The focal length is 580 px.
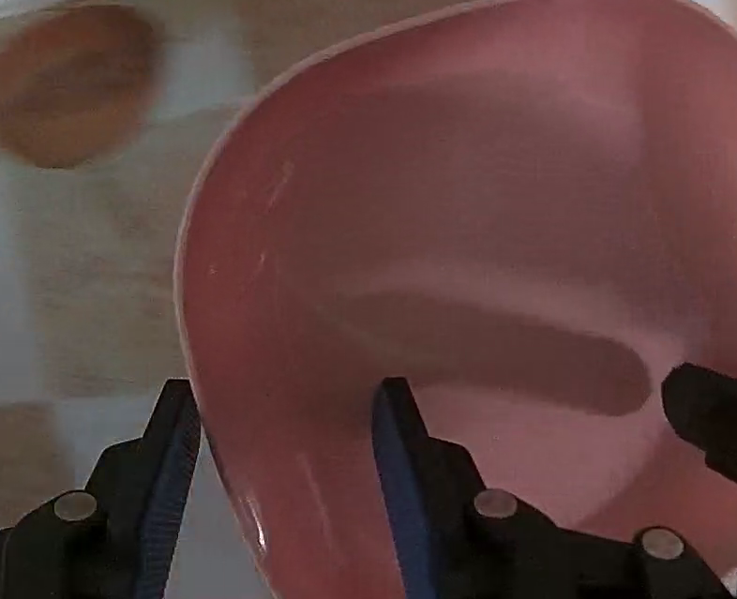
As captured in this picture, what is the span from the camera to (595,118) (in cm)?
12.2

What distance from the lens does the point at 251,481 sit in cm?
12.3

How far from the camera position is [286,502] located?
0.126 m

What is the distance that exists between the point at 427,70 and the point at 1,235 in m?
0.112

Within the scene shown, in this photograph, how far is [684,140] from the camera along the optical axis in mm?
122

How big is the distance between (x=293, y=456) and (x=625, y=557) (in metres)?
0.078

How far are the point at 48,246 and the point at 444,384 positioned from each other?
0.331 feet

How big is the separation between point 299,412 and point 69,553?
70 millimetres

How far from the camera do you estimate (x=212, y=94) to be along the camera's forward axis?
121mm

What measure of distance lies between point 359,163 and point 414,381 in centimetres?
5.0

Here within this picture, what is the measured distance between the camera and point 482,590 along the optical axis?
6.9 centimetres

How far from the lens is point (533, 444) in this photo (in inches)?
5.26

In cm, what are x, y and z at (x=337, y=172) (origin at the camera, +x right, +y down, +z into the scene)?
(-0.7, -2.8, 12.2)

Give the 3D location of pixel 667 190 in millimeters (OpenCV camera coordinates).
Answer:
(73, -24, 125)

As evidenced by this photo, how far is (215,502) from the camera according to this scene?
137 mm

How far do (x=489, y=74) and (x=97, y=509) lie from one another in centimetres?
11.4

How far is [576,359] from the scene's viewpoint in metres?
0.130

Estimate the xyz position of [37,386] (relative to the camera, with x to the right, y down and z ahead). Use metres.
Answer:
(-0.085, 0.024, 0.131)
